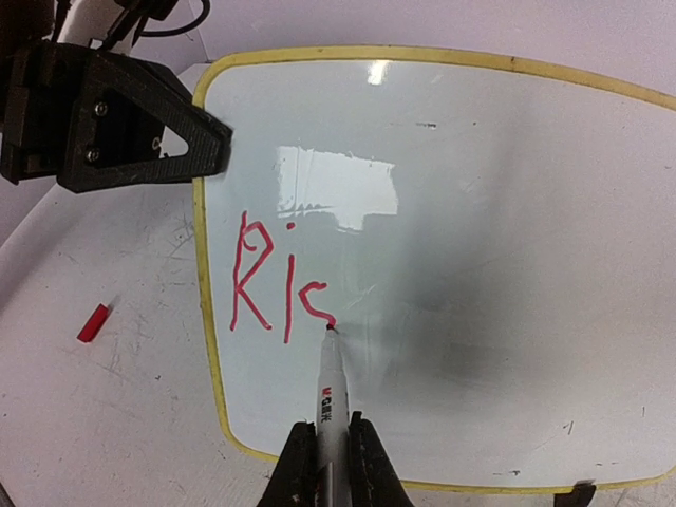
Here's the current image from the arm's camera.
Is point x=60, y=373 nearer to the camera than point x=627, y=141, or the other way round? Point x=627, y=141 is nearer the lens.
Depth to point x=13, y=307, please. A rough figure will do. It's roughly 0.33 meters from the lens.
Point x=358, y=250 is how far from the camera? A rough figure will do. It's roughly 0.14 meters from the lens.
What's the distance from my viewpoint to point x=464, y=363? A rough figure will do. Depth: 0.14 meters.
am i right that point x=167, y=391 is further from camera than point x=254, y=337
Answer yes or no. Yes.
